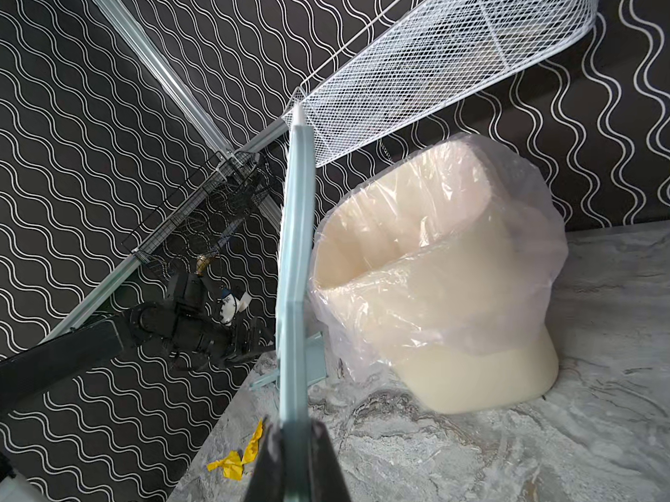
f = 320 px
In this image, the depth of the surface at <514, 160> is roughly 41.0 cm.
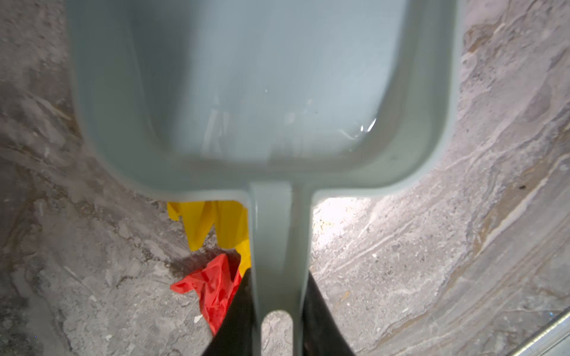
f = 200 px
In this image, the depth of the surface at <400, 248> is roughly 13.0 cm.
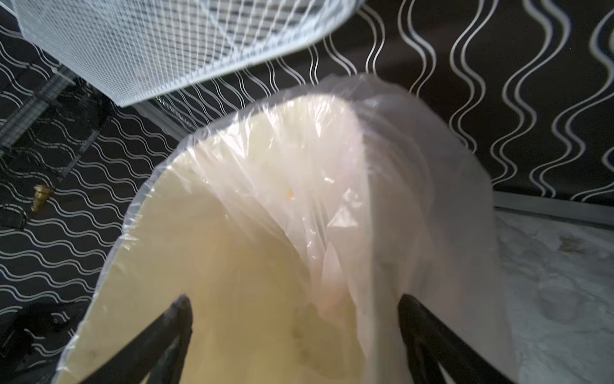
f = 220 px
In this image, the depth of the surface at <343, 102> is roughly 12.5 cm.
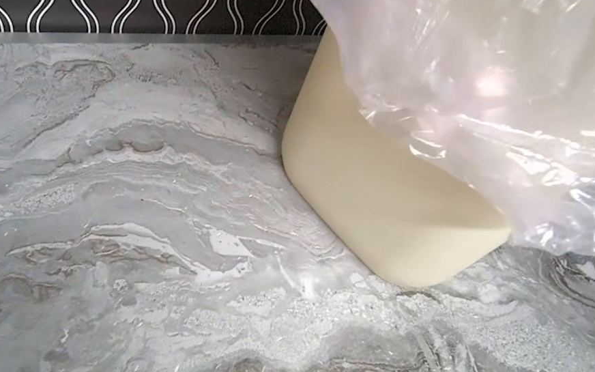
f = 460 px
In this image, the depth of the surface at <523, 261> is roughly 46.7 cm.
